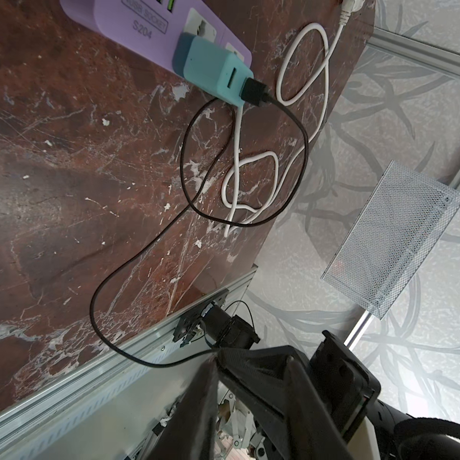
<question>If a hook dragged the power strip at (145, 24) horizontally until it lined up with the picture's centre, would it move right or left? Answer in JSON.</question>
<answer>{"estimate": "right"}</answer>
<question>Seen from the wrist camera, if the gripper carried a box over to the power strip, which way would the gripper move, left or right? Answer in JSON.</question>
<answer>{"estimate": "left"}</answer>
